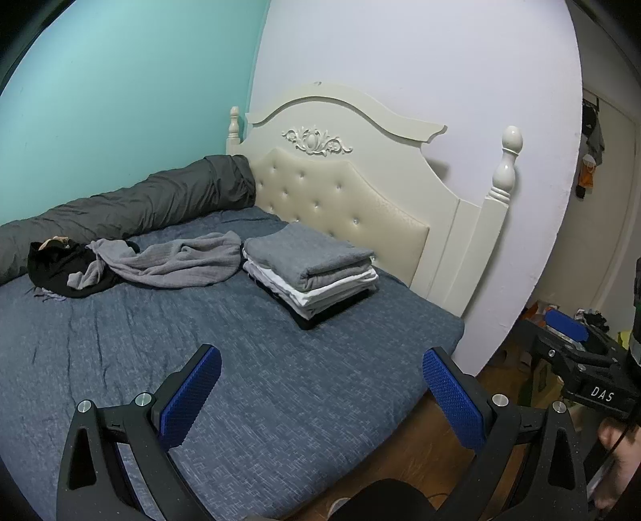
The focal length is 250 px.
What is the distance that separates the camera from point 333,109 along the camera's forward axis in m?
0.739

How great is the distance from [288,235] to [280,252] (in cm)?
12.2

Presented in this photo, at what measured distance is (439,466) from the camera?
649 mm

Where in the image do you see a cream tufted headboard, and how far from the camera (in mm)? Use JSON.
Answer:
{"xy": [361, 192], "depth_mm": 780}

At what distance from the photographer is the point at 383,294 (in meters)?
0.706

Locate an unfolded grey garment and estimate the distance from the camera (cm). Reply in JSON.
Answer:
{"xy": [176, 261], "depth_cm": 67.2}

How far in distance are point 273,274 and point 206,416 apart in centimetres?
36.5

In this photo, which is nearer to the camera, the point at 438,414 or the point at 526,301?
the point at 526,301

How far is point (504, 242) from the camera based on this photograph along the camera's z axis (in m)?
0.582

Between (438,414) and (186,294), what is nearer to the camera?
(186,294)

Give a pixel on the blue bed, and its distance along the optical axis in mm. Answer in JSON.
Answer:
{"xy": [240, 381], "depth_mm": 443}

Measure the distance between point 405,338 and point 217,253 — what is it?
0.619m

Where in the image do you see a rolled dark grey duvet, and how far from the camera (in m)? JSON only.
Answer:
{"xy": [132, 204], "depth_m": 0.844}

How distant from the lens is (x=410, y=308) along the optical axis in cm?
65.5

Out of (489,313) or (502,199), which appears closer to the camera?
(502,199)

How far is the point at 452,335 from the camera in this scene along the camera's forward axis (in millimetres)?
575

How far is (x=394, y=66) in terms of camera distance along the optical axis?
0.614 m

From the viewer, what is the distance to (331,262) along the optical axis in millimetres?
545

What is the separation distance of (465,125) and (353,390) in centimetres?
77.3

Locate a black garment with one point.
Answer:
(60,269)

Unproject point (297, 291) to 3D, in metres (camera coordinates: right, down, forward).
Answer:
(-0.050, 0.038, 0.524)

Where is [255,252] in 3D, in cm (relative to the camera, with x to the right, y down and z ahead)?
(-18.1, -5.7, 65.9)
